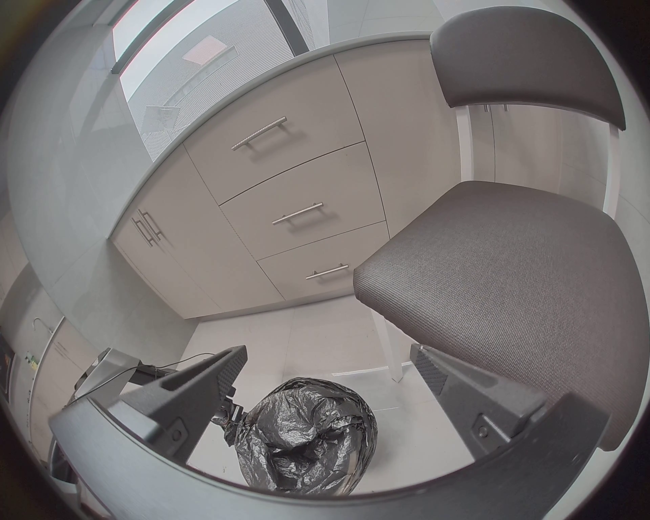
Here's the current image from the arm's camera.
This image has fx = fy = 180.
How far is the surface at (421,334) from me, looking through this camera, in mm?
125 millimeters
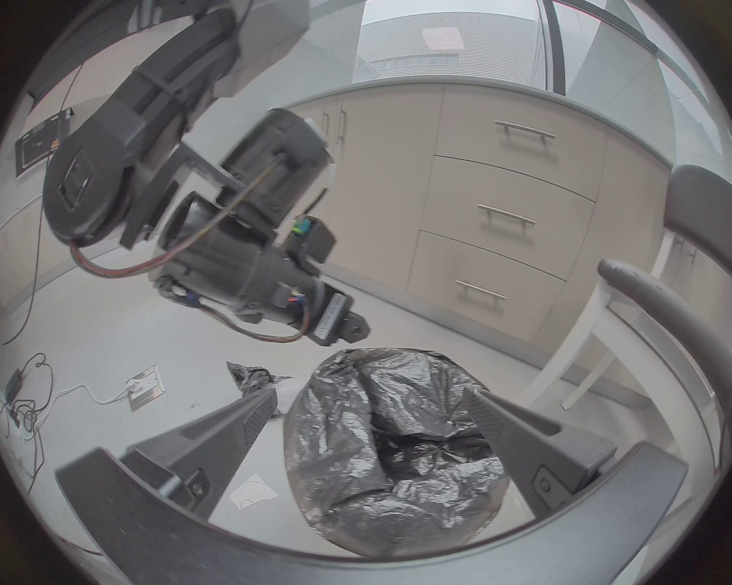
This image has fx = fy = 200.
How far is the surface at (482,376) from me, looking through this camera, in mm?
525 millimeters
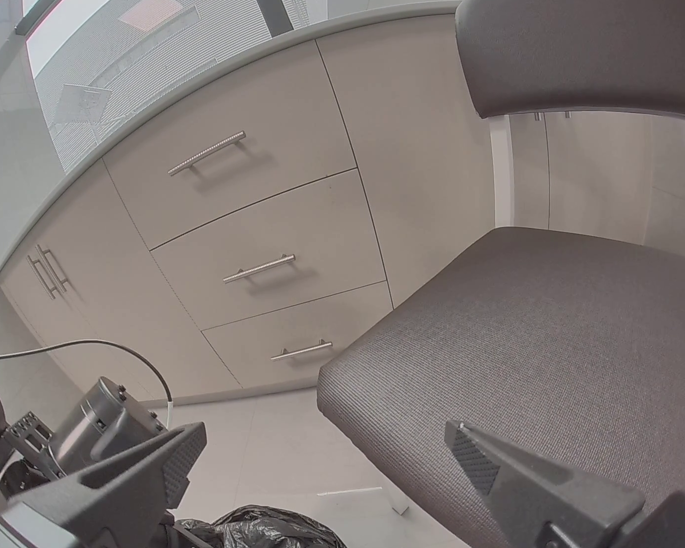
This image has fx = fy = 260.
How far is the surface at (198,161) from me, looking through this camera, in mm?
384 millimeters
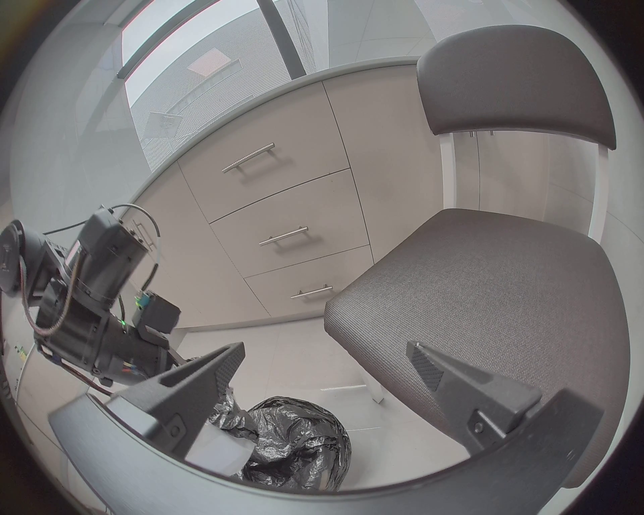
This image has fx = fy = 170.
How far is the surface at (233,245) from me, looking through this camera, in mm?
520 millimeters
